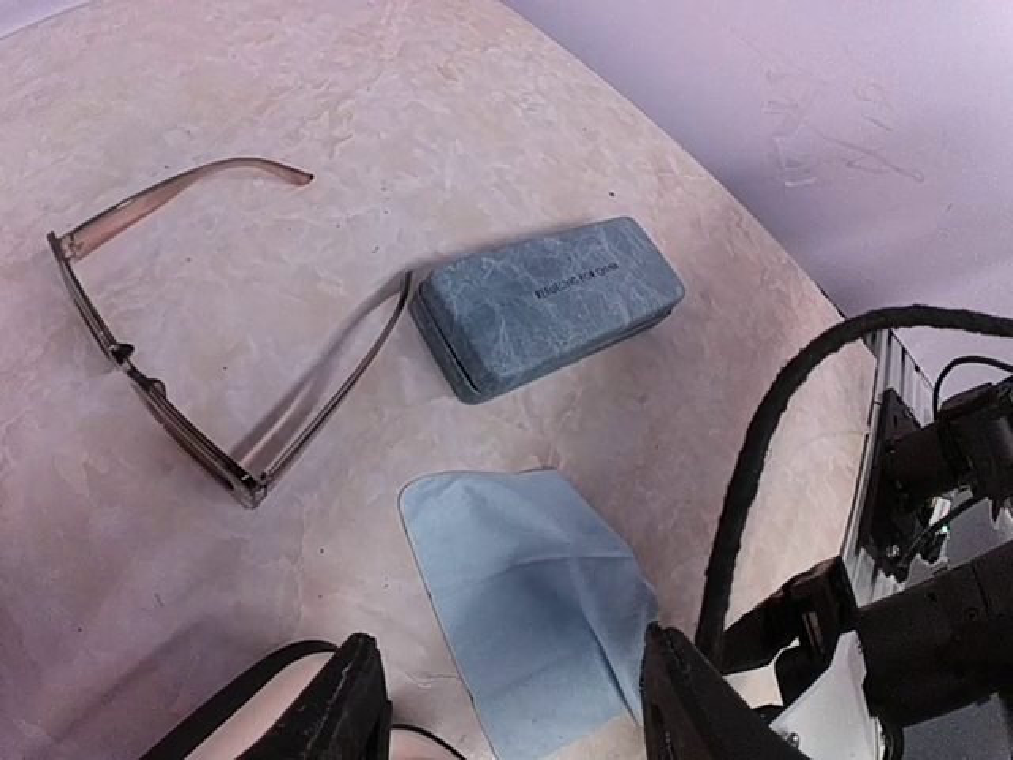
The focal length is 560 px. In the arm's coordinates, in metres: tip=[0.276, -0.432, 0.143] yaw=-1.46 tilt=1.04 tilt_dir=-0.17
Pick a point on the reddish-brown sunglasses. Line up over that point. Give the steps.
Reddish-brown sunglasses: at (154, 387)
Going straight down, the gripper lands at: (375, 662)
Gap right in the picture: about -0.101 m
Gap up in the picture: about 0.089 m
Picture right, in the arm's axes = (cos(yaw), sin(yaw)) = (cos(-1.46), sin(-1.46)) = (0.111, -0.994)
Picture up, in the arm's axes = (-sin(yaw), cos(yaw)) = (0.994, 0.111)
Move = gap right * picture right + gap up * picture up = -0.101 * (0.111, -0.994) + 0.089 * (0.994, 0.111) = (0.077, 0.110) m
Target = tip + move = (0.276, -0.432) + (0.077, 0.110) = (0.353, -0.322) m
Distance to move = sqrt(0.077^2 + 0.110^2) = 0.134 m
Lined up before the move (within 0.02 m)? 0.134 >= 0.02, so no
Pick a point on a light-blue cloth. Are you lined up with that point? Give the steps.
Light-blue cloth: at (531, 586)
Going straight down, the gripper lands at: (375, 662)
Gap right in the picture: about 0.070 m
Gap up in the picture: about 0.036 m
Picture right, in the arm's axes = (cos(yaw), sin(yaw)) = (cos(-1.46), sin(-1.46)) = (0.111, -0.994)
Picture up, in the arm's axes = (-sin(yaw), cos(yaw)) = (0.994, 0.111)
Move = gap right * picture right + gap up * picture up = 0.070 * (0.111, -0.994) + 0.036 * (0.994, 0.111) = (0.044, -0.066) m
Target = tip + move = (0.276, -0.432) + (0.044, -0.066) = (0.320, -0.498) m
Distance to move = sqrt(0.044^2 + (-0.066)^2) = 0.079 m
Lined up (within 0.02 m)? 0.079 >= 0.02, so no
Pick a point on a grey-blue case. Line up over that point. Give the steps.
Grey-blue case: at (546, 304)
Going straight down, the gripper lands at: (375, 662)
Gap right in the picture: about 0.066 m
Gap up in the picture: about 0.167 m
Picture right, in the arm's axes = (cos(yaw), sin(yaw)) = (cos(-1.46), sin(-1.46)) = (0.111, -0.994)
Picture up, in the arm's axes = (-sin(yaw), cos(yaw)) = (0.994, 0.111)
Move = gap right * picture right + gap up * picture up = 0.066 * (0.111, -0.994) + 0.167 * (0.994, 0.111) = (0.173, -0.047) m
Target = tip + move = (0.276, -0.432) + (0.173, -0.047) = (0.449, -0.479) m
Distance to move = sqrt(0.173^2 + (-0.047)^2) = 0.179 m
Lined up before the move (within 0.02 m)? 0.179 >= 0.02, so no
